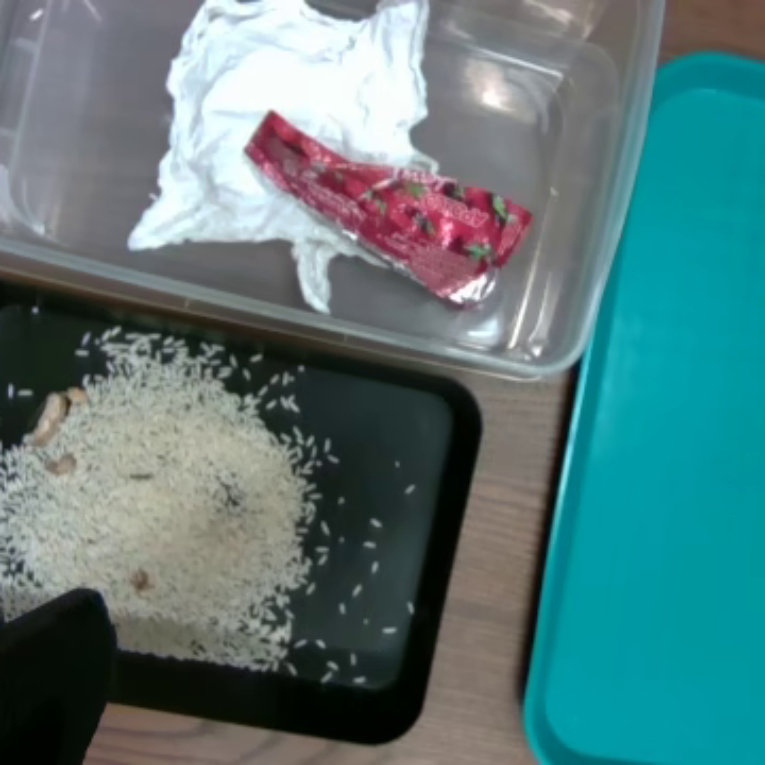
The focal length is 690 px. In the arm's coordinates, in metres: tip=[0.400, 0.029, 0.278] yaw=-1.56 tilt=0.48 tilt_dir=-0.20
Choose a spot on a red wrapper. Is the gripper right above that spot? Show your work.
Red wrapper: pixel (447, 230)
Going straight down, the gripper lands at: (389, 453)
Error right in the image ≈ 0.027 m
Error up in the image ≈ 0.113 m
Image right, in the arm's axes = (cos(yaw), sin(yaw)) = (cos(-1.56), sin(-1.56)) = (0.011, -1.000)
Image up, in the arm's axes = (-sin(yaw), cos(yaw)) = (1.000, 0.011)
Move = error right × image right + error up × image up = 0.027 × (0.011, -1.000) + 0.113 × (1.000, 0.011) = (0.113, -0.026) m
New position = tip + move = (0.400, 0.029) + (0.113, -0.026) = (0.513, 0.003) m
Distance to move = √(0.113² + (-0.026)²) = 0.116 m
Lined up (within 0.02 m)? 0.116 ≥ 0.02, so no
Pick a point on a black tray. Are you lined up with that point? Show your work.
Black tray: pixel (398, 417)
Going straight down, the gripper lands at: (389, 453)
Error right in the image ≈ 0.005 m
Error up in the image ≈ 0.020 m
Image right, in the arm's axes = (cos(yaw), sin(yaw)) = (cos(-1.56), sin(-1.56)) = (0.011, -1.000)
Image up, in the arm's axes = (-sin(yaw), cos(yaw)) = (1.000, 0.011)
Move = error right × image right + error up × image up = 0.005 × (0.011, -1.000) + 0.020 × (1.000, 0.011) = (0.020, -0.005) m
New position = tip + move = (0.400, 0.029) + (0.020, -0.005) = (0.420, 0.024) m
Distance to move = √(0.020² + (-0.005)²) = 0.021 m
Lined up (within 0.02 m)? 0.021 ≥ 0.02, so no
